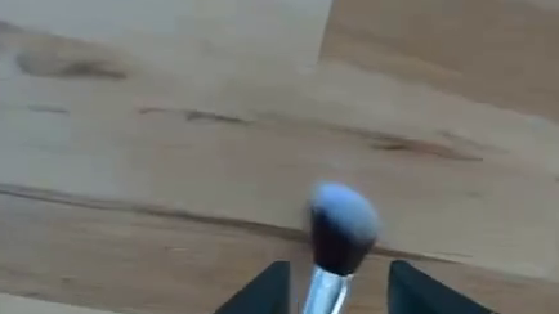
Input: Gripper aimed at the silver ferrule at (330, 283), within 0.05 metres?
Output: Yes
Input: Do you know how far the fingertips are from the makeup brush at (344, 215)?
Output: I'd put it at 4 centimetres.
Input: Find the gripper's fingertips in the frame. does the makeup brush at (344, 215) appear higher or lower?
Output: In the frame, the makeup brush at (344, 215) appears higher than the gripper's fingertips.
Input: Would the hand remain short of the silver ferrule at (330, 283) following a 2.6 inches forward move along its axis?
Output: No
